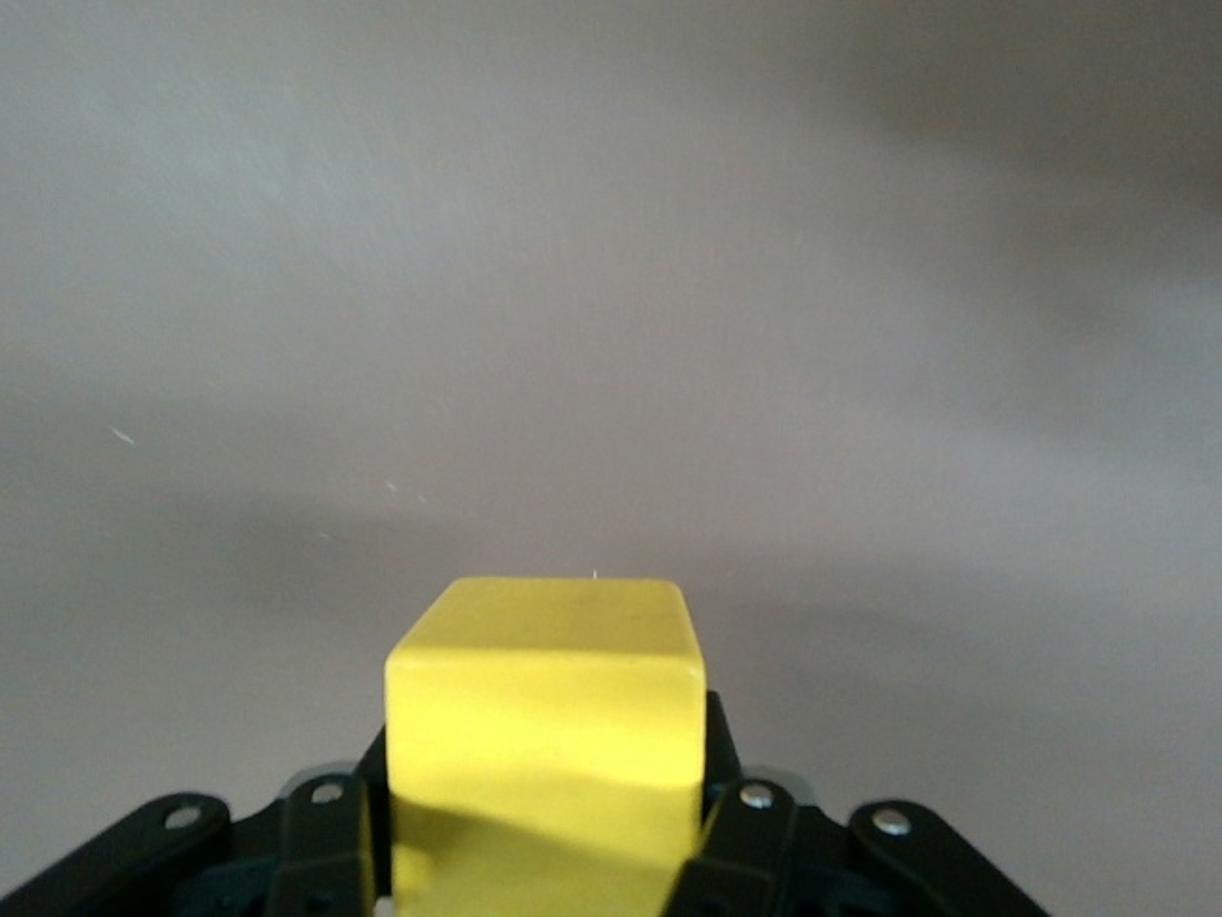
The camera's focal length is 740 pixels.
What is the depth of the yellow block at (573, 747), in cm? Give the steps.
Real size: about 4.9 cm
Endpoints: (388, 747), (701, 747)
Size in the image = 701 - 388 = 313 px
Depth = focal length * real size / size in the image = 740 * 4.9 / 313 = 11.6 cm
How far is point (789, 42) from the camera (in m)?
0.280
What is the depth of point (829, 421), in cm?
29.8
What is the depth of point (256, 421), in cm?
29.7
